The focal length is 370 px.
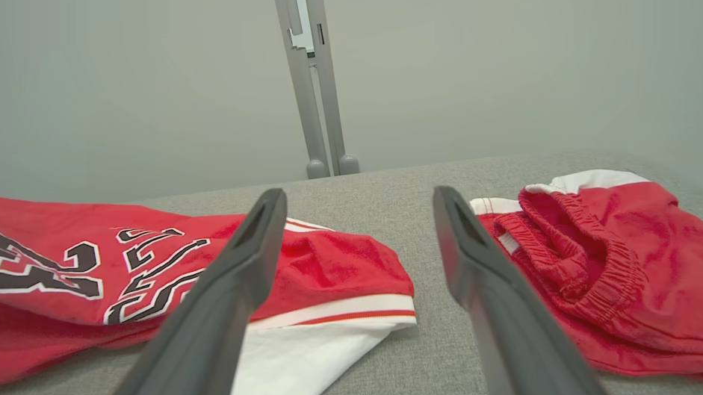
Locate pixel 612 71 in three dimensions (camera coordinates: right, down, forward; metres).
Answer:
(0.467, -0.225, 0.643)

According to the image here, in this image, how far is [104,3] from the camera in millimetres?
589

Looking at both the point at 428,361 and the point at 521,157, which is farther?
the point at 521,157

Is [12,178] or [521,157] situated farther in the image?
[12,178]

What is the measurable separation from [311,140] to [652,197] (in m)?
0.569

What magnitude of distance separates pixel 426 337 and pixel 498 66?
1.860 ft

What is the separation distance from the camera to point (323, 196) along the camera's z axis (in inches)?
16.26

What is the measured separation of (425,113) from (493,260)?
0.663 meters

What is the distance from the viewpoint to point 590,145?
721 mm

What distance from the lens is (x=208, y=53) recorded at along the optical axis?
25.21 inches

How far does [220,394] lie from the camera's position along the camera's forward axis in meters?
0.066

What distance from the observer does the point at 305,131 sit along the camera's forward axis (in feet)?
2.400

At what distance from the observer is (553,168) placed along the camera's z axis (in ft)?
1.370

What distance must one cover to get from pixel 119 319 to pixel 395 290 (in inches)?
6.86

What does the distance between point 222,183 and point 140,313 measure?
22.60 inches

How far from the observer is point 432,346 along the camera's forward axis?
239 mm

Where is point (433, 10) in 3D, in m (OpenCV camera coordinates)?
(0.140, -0.319, 0.609)

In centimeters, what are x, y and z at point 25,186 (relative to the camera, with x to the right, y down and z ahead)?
(-71.0, -2.3, 77.2)

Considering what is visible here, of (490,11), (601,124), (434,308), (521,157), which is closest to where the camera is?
(434,308)

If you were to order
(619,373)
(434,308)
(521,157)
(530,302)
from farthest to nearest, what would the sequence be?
(521,157)
(434,308)
(619,373)
(530,302)

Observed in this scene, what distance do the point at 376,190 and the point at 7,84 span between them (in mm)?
753

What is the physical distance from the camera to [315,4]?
0.610 m
